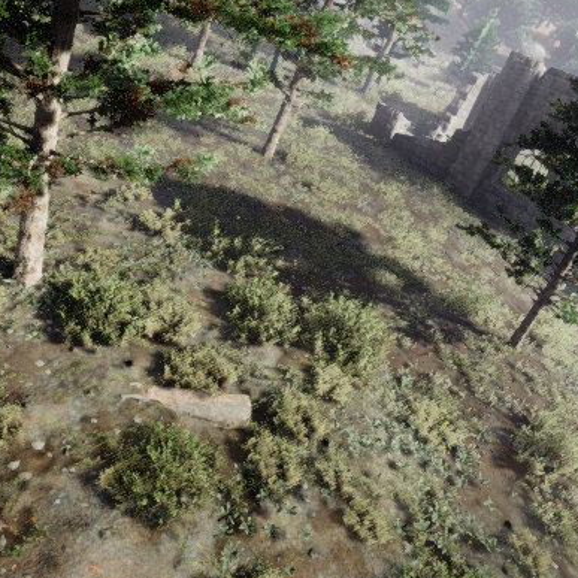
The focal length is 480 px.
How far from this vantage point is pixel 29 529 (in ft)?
17.3

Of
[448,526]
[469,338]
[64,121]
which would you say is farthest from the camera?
[64,121]

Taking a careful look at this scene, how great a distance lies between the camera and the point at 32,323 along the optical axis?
7527 mm

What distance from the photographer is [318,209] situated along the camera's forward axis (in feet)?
47.7

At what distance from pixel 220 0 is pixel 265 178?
9.79m

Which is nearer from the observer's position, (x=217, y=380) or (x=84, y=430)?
(x=84, y=430)

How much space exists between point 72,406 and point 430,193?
15.7 m

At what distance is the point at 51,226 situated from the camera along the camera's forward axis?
9.57 m

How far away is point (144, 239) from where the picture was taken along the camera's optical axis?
10174 millimetres

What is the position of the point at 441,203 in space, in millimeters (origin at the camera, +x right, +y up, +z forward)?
(5970, 3352, 18019)

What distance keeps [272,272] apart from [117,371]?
396 cm

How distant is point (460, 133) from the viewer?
20.3m

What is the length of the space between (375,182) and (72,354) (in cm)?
1346

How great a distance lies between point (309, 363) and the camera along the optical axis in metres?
8.71

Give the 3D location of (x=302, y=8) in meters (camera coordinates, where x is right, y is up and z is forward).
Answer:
(0.45, 8.95, 14.56)

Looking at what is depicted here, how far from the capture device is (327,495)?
21.7 feet

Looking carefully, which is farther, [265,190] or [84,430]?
[265,190]

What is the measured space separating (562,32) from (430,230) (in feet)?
222

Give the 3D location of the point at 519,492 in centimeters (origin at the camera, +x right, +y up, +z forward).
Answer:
(394, -343, 814)

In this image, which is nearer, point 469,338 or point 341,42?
point 341,42

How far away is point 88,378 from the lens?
23.0ft

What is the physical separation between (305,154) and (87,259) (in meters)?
10.0

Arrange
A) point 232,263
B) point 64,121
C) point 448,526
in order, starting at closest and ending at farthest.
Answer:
point 448,526 < point 232,263 < point 64,121
